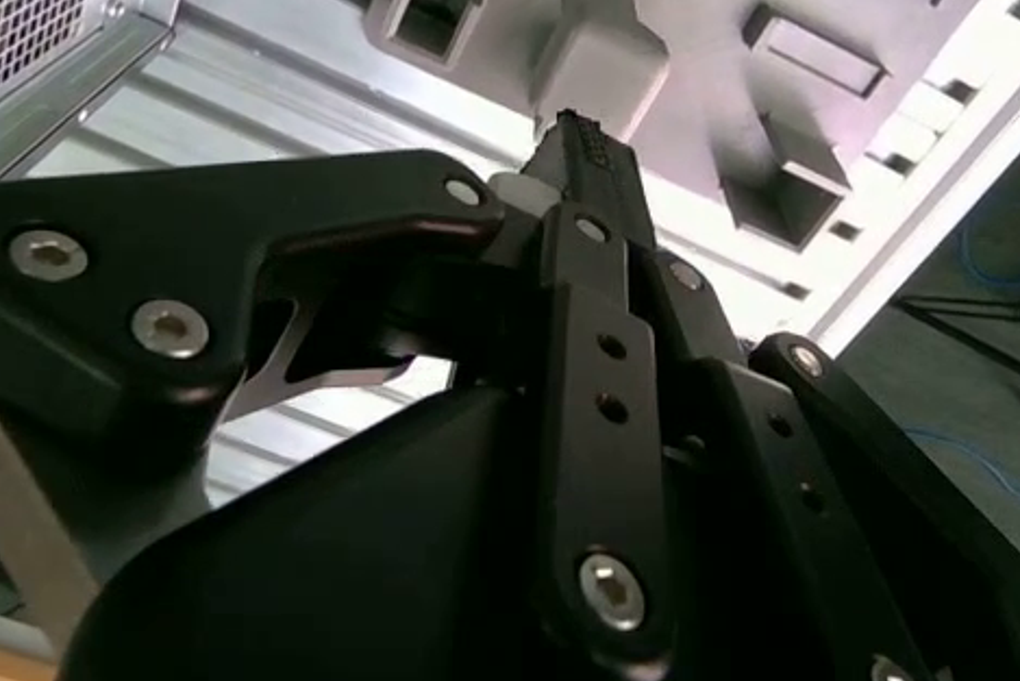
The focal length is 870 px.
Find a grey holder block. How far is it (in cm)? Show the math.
Position in the image: (790, 207)
Endpoints: (759, 231), (817, 137)
Apparent span = sqrt((817 - 759)**2 + (231 - 137)**2) = 110 px
True span ~ 4.8 cm
Depth = focal length * true span / apparent span = 870 * 4.8 / 110 = 38.0 cm
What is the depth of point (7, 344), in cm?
7.1
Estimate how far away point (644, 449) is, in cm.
8.3
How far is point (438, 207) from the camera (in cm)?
11.2
